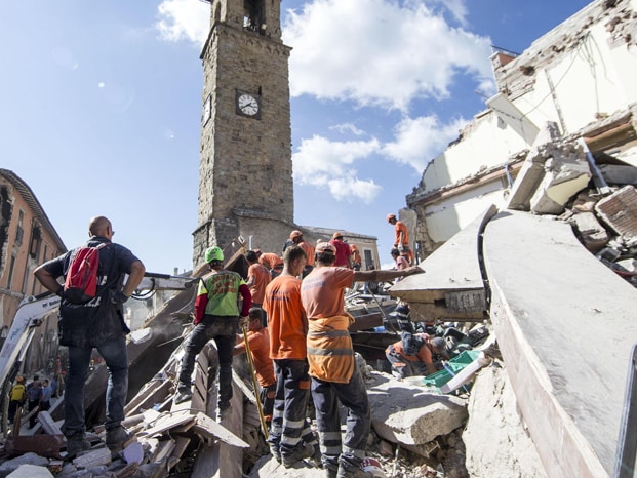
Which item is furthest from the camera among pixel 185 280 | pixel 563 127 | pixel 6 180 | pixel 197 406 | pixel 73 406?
pixel 6 180

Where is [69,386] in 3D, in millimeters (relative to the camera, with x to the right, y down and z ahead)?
(-1914, 1121, 2770)

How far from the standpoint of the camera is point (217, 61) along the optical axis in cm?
1427

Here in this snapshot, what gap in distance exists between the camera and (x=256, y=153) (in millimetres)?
14279

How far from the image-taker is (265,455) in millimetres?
3463

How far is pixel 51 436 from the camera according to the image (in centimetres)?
269

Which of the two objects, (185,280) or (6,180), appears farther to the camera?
(6,180)

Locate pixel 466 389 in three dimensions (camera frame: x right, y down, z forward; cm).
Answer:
(130, 136, 392)

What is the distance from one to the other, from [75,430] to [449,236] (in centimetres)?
1333

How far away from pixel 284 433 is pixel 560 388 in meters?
1.89

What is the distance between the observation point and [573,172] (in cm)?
574

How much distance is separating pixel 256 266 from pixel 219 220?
809cm

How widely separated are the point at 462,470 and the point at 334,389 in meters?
1.12

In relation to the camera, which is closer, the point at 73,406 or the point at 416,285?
the point at 73,406

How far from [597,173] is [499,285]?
3782 mm

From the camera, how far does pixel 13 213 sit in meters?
14.8

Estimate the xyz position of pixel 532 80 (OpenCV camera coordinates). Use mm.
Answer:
(6363, -4901, 12880)

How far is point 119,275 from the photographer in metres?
2.88

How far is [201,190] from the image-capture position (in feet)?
46.3

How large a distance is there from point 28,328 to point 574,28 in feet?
48.3

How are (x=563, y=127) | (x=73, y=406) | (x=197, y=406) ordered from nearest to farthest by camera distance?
1. (x=73, y=406)
2. (x=197, y=406)
3. (x=563, y=127)

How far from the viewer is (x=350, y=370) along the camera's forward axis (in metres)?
2.97

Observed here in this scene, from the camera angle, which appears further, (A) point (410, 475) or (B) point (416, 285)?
(B) point (416, 285)
